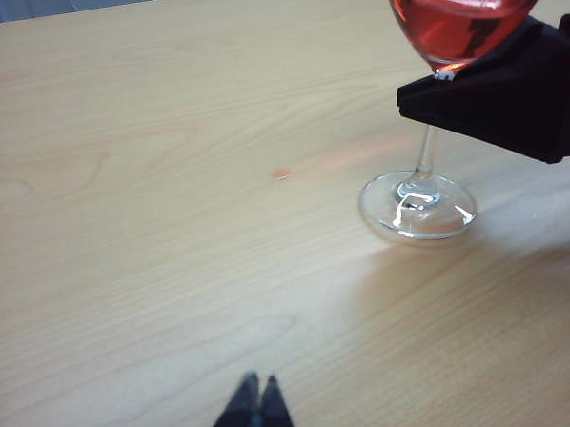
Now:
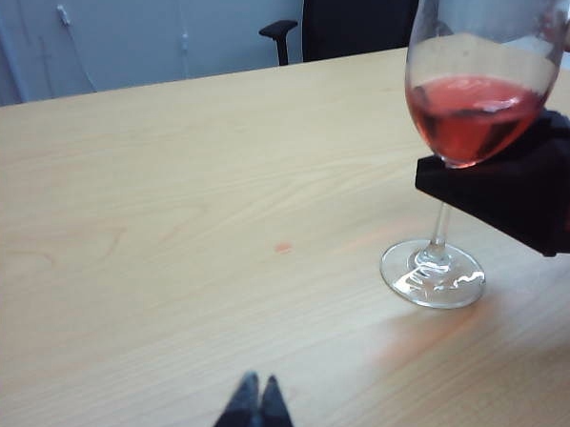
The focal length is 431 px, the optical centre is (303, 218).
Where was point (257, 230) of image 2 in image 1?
[253, 155]
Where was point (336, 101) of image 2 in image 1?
[339, 19]
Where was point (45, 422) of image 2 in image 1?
[26, 353]
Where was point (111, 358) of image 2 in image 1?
[96, 287]
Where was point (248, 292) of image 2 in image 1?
[243, 219]
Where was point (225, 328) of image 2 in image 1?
[219, 256]
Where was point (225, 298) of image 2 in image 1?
[218, 226]
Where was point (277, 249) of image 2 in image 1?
[275, 175]
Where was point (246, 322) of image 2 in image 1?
[241, 250]
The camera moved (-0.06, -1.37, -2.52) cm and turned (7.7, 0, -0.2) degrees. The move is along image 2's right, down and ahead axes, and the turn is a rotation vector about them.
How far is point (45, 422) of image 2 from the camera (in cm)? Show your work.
Match in image 1: (26, 353)
Lens distortion: small
With the camera's turn undone = (26, 353) rotated by (-7.7, 0, 0.2) degrees = (11, 419)
Parallax in x = 11 - 45 = -34 px
Pixels from centre = 11 - 303 = -292 px
Depth = (focal length * move right - pixels from centre * move ahead) / parallax = (431 * (-0.06) - (-292) * (-2.52)) / (-34) = (-25.86 - 735.84) / (-34) = -761.7 / (-34) = 22.4 cm
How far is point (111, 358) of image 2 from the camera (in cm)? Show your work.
Match in image 1: (96, 287)
Lens distortion: small
With the camera's turn undone = (96, 287) rotated by (-7.7, 0, 0.2) degrees = (89, 347)
Parallax in x = 89 - 111 = -22 px
Pixels from centre = 89 - 303 = -214 px
Depth = (focal length * move right - pixels from centre * move ahead) / parallax = (431 * (-0.06) - (-214) * (-2.52)) / (-22) = (-25.86 - 539.28) / (-22) = -565.14 / (-22) = 25.7 cm
